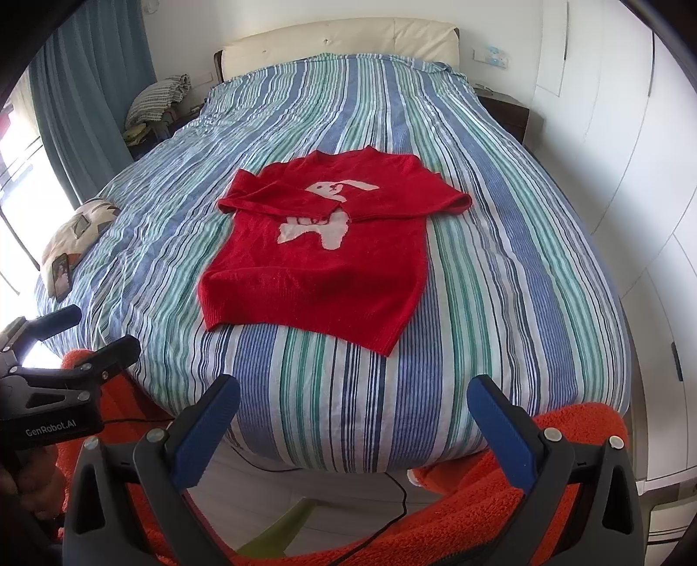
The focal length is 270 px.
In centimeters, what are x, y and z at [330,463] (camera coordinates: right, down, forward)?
(-2.9, 23.1, 32.9)

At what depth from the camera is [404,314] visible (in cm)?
32.5

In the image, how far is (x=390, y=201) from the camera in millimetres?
459

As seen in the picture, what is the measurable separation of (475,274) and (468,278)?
0.63 inches

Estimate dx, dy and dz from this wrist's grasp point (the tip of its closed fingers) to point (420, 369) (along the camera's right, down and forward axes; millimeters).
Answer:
(79, 45, 171)

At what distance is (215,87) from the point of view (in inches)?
53.74

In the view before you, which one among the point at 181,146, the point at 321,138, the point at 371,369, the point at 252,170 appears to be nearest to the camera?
the point at 371,369

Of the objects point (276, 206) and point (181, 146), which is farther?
point (181, 146)

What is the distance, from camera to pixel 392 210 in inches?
17.52

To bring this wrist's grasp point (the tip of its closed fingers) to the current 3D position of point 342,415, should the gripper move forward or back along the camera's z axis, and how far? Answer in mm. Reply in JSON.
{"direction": "forward", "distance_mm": 165}

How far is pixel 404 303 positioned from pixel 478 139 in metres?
0.638

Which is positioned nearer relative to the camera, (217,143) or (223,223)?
(223,223)

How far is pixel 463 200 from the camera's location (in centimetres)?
41.8

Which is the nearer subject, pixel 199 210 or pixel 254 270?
pixel 254 270

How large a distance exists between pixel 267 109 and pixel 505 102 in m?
1.378

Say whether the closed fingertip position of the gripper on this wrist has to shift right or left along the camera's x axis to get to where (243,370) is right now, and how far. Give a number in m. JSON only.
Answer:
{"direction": "left", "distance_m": 0.138}

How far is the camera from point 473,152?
0.568 m

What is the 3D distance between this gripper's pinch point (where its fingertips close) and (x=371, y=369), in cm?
18.3

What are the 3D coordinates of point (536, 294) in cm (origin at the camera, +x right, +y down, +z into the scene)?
(27.6, -0.8, 33.5)

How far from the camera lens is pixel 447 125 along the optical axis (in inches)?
27.73

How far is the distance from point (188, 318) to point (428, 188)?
46.8 cm

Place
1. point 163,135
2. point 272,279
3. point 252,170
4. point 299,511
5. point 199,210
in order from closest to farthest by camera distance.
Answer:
point 272,279 < point 299,511 < point 199,210 < point 252,170 < point 163,135

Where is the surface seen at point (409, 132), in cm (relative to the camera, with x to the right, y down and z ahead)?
(17.3, -49.8, 67.5)

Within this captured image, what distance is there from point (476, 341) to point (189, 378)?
0.398 metres

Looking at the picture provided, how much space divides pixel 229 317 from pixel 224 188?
0.410 metres

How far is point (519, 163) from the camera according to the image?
0.531 metres

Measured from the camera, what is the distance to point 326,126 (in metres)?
0.763
